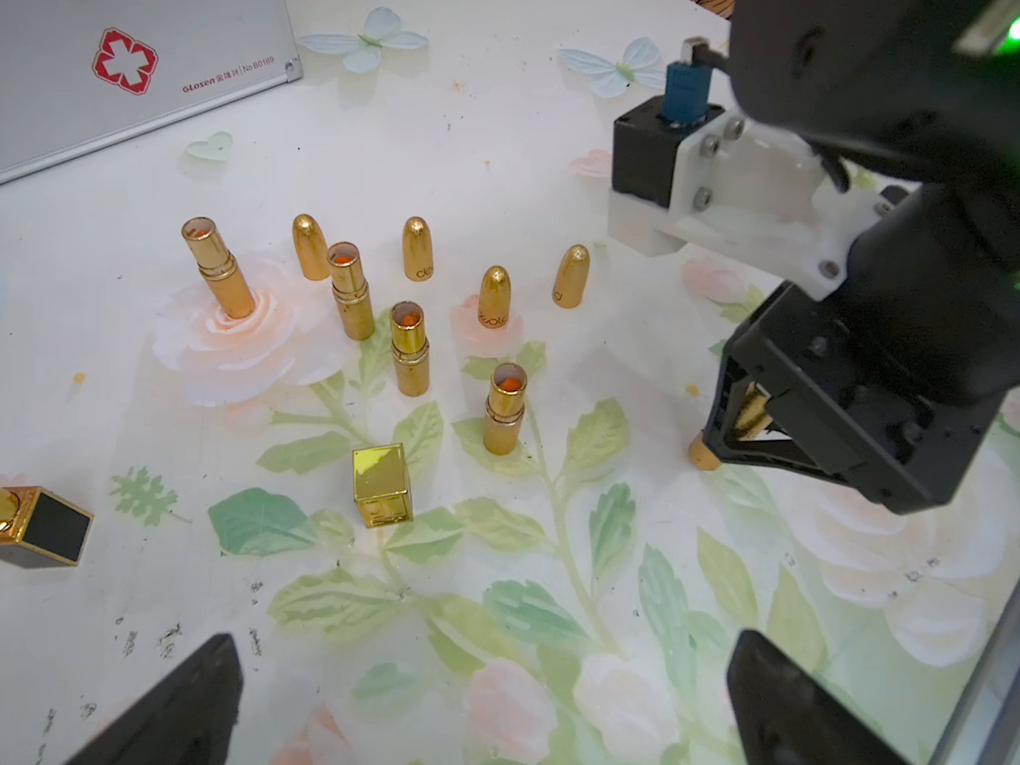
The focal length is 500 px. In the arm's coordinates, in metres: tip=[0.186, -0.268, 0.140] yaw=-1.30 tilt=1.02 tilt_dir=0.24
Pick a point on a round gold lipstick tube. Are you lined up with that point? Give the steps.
Round gold lipstick tube: pixel (410, 326)
Where the gripper would land if lowered vertically: (477, 690)
Gap right in the picture ≈ -0.036 m
Gap up in the picture ≈ 0.141 m
Picture right, in the arm's axes = (cos(yaw), sin(yaw)) = (cos(-1.30), sin(-1.30)) = (0.267, -0.964)
Picture up, in the arm's axes = (-sin(yaw), cos(yaw)) = (0.964, 0.267)
Move = gap right × picture right + gap up × picture up = -0.036 × (0.267, -0.964) + 0.141 × (0.964, 0.267) = (0.126, 0.072) m
Goal = tip + move = (0.186, -0.268) + (0.126, 0.072) = (0.312, -0.196) m
Distance to move = √(0.126² + 0.072²) = 0.145 m
Lined up (within 0.02 m)? 0.145 ≥ 0.02, so no
